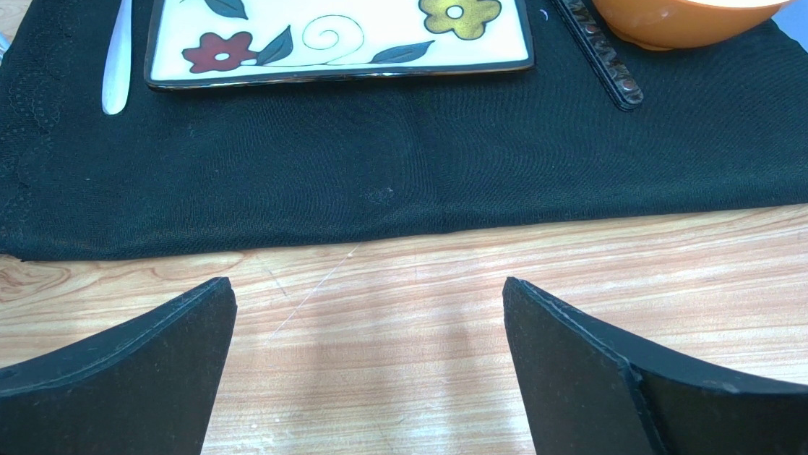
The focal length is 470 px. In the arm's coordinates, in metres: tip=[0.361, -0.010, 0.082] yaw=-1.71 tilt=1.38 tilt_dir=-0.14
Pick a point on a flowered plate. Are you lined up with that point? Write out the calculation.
Flowered plate: at (242, 30)
Going straight down, the gripper lands at: (371, 347)
Offset right in the image ≈ -0.075 m
Offset up in the image ≈ 0.180 m
Image right, in the arm's axes = (cos(yaw), sin(yaw)) = (cos(-1.71), sin(-1.71)) = (-0.139, -0.990)
Image up, in the arm's axes = (-sin(yaw), cos(yaw)) = (0.990, -0.139)
Move = offset right × image right + offset up × image up = -0.075 × (-0.139, -0.990) + 0.180 × (0.990, -0.139) = (0.189, 0.049) m
Goal = tip + move = (0.361, -0.010) + (0.189, 0.049) = (0.550, 0.039) m
Length of the move = √(0.189² + 0.049²) = 0.195 m
Lined up (within 0.02 m)? 0.195 ≥ 0.02, so no
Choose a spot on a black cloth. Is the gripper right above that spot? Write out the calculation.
Black cloth: at (358, 160)
Going straight down, the gripper lands at: (371, 347)
Offset right in the image ≈ -0.006 m
Offset up in the image ≈ 0.090 m
Image right, in the arm's axes = (cos(yaw), sin(yaw)) = (cos(-1.71), sin(-1.71)) = (-0.139, -0.990)
Image up, in the arm's axes = (-sin(yaw), cos(yaw)) = (0.990, -0.139)
Move = offset right × image right + offset up × image up = -0.006 × (-0.139, -0.990) + 0.090 × (0.990, -0.139) = (0.090, -0.007) m
Goal = tip + move = (0.361, -0.010) + (0.090, -0.007) = (0.451, -0.017) m
Length of the move = √(0.090² + (-0.007)²) = 0.090 m
Lined up (within 0.02 m)? 0.090 ≥ 0.02, so no
